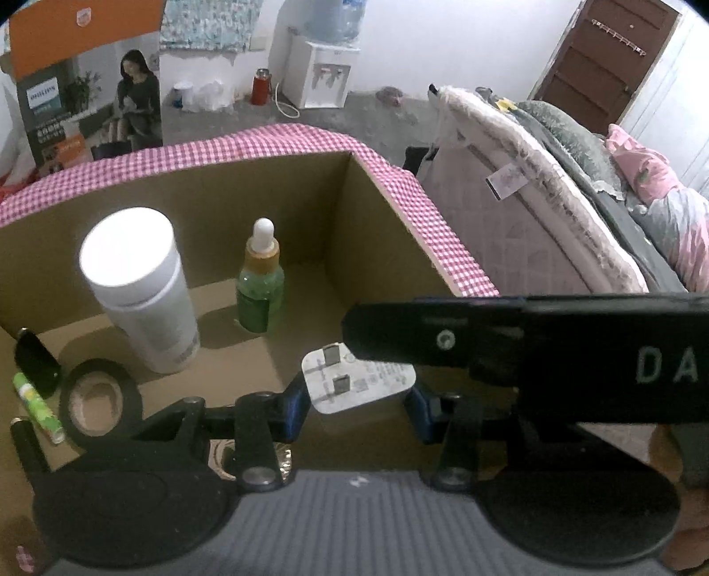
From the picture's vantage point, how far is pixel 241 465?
2.50 inches

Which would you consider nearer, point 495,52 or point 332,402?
point 332,402

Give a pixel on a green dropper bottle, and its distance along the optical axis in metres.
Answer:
(260, 283), 0.198 metres

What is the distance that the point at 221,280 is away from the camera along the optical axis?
0.258 meters

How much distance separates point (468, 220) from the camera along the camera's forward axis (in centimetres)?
65.8

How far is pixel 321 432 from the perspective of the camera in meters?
0.213

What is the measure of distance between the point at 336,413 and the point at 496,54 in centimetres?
272.5

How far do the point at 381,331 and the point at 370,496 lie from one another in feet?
0.179

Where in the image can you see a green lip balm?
(37, 407)

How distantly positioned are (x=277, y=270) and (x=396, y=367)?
0.110 meters

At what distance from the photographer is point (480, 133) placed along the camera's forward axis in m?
0.532

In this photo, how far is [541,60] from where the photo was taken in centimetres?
194.1

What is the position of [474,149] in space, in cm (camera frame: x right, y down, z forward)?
(23.0, -29.9, 56.6)

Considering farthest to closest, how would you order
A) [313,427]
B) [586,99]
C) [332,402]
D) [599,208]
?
[586,99] → [599,208] → [313,427] → [332,402]

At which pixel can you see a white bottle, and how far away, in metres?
(139, 283), 0.127 metres

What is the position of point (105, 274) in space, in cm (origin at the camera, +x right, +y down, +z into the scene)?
(-11.6, -1.3, 12.0)

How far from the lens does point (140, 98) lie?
679 millimetres

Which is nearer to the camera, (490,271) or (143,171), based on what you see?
(143,171)

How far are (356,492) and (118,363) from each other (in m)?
0.210

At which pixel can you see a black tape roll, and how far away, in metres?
(95,401), 0.171 metres

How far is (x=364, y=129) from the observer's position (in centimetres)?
148.4

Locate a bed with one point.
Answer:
(576,186)

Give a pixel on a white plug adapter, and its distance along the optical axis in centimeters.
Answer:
[360, 381], 12.5 centimeters
